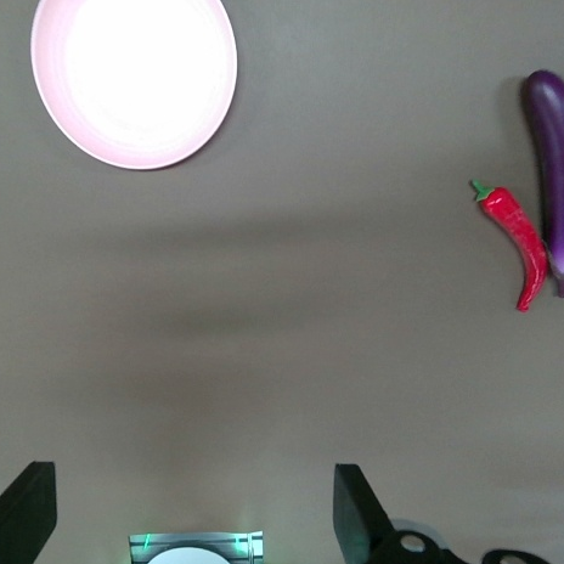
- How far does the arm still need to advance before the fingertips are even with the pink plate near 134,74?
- Along the gripper's pointing direction, the pink plate near 134,74 lies ahead of the fingertips by 32.8 centimetres.
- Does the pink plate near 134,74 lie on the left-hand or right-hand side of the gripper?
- Horizontally, the pink plate near 134,74 is offset from the gripper to the left.
